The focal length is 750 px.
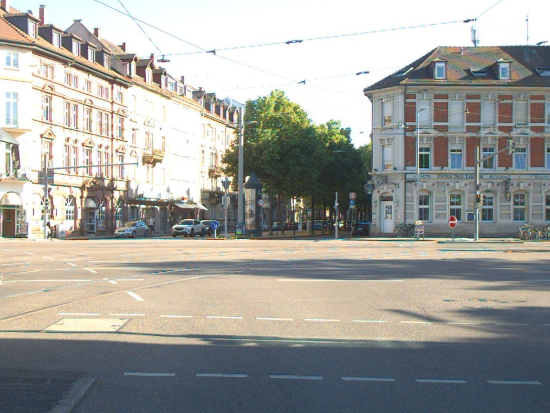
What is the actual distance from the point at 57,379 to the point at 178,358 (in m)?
1.43

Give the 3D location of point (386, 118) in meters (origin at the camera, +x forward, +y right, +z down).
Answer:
(65.14, 9.61, -7.26)

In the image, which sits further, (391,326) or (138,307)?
(138,307)

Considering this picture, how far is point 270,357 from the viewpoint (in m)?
7.90

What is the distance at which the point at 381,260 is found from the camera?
23552 mm

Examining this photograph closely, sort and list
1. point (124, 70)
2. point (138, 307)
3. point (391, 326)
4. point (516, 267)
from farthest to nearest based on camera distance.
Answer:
point (124, 70) > point (516, 267) > point (138, 307) > point (391, 326)

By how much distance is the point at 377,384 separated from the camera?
6.83m

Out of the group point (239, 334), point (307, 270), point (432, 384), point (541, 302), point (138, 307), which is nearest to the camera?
point (432, 384)

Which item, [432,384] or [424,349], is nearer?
[432,384]

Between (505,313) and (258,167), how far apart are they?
196ft

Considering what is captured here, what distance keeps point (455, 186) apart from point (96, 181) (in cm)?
3203

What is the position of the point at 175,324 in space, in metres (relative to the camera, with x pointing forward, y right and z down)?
(9.79, -1.30, 1.48)

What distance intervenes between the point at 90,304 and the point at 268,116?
2251 inches

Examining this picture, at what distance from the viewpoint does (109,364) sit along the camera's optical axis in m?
7.34

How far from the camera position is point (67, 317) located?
10257 mm

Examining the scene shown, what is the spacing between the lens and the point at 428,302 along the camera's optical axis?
42.8 ft

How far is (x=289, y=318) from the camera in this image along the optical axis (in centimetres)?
1086

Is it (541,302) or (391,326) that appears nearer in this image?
(391,326)

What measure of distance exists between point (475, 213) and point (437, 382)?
48249mm

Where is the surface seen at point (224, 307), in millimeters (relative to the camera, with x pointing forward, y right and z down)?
(11769, -793, 1517)

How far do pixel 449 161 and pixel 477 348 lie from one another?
168 ft

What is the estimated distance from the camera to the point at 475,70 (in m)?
60.1

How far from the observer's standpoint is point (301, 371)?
7343 millimetres
